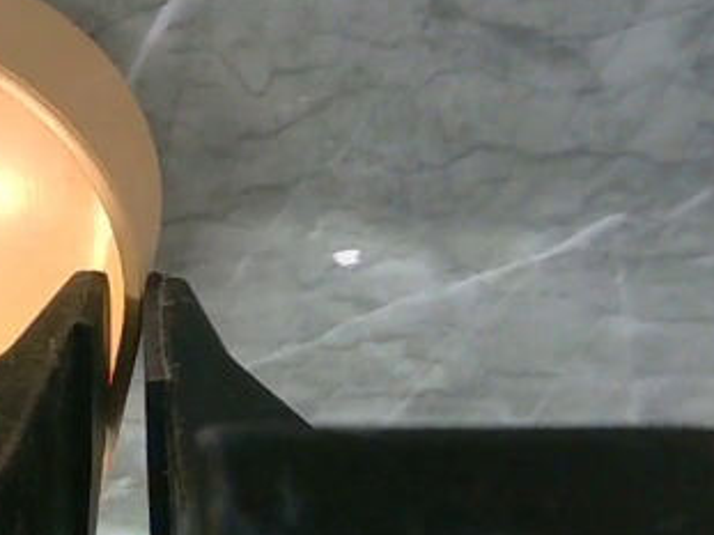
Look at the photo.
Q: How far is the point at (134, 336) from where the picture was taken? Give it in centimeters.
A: Roughly 14.8 centimeters.
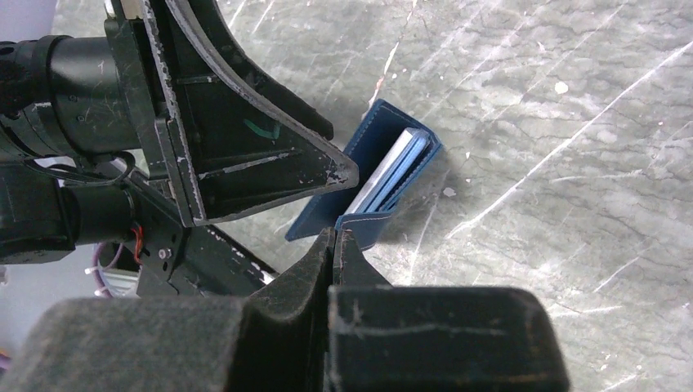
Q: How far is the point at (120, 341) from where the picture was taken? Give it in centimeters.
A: Roughly 3.1 centimeters.
